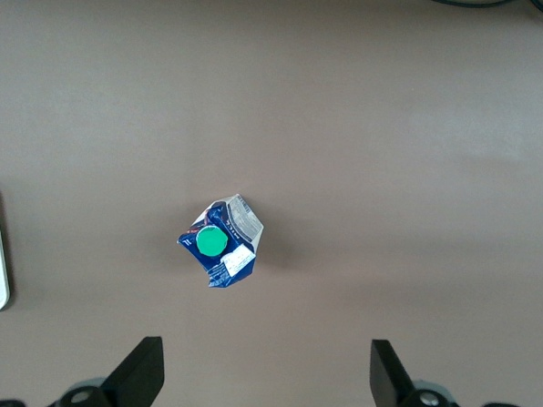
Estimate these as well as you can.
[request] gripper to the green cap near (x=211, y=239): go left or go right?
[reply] left
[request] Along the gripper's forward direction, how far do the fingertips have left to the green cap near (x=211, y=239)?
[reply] 22.3 centimetres
